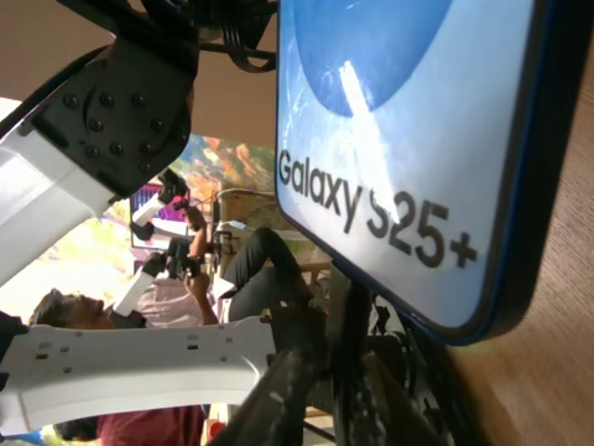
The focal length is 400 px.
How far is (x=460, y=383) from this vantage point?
35.8 cm

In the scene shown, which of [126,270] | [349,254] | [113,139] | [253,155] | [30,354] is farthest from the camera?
[126,270]

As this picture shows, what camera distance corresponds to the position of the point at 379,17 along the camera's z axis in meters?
0.061

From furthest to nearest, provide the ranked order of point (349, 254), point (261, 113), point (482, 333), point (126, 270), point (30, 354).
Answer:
point (126, 270), point (261, 113), point (30, 354), point (349, 254), point (482, 333)

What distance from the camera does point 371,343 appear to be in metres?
0.398

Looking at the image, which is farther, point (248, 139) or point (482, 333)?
point (248, 139)

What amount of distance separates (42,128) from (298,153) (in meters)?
0.168

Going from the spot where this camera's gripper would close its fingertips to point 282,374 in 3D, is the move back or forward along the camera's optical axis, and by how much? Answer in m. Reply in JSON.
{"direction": "back", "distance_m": 0.017}

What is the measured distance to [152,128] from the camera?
8.11 inches

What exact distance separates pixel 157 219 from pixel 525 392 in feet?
6.544

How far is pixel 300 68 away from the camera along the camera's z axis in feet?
0.281

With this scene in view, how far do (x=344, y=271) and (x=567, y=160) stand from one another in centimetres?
27.2

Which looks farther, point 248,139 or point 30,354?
point 248,139

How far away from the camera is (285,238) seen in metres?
2.445

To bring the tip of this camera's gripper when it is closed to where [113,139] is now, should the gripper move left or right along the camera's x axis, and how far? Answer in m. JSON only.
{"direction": "left", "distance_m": 0.098}

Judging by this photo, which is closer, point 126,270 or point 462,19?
point 462,19

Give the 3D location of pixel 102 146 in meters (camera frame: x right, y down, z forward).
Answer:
(-0.096, -0.038, 0.207)

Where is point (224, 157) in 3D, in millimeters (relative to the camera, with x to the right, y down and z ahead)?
(-453, -413, 2600)

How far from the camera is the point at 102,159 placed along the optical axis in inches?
8.27

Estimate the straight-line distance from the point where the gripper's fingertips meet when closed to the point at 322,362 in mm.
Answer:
249

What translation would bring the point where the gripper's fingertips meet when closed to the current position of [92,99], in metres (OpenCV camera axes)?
(-0.104, -0.093, 0.102)

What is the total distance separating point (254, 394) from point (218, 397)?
0.289 meters

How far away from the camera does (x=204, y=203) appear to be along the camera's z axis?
263.0cm

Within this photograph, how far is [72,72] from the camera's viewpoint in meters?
0.198

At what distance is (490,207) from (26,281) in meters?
3.314

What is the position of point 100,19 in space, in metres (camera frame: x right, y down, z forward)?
(-0.088, -0.091, 0.186)

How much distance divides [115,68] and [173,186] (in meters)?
1.964
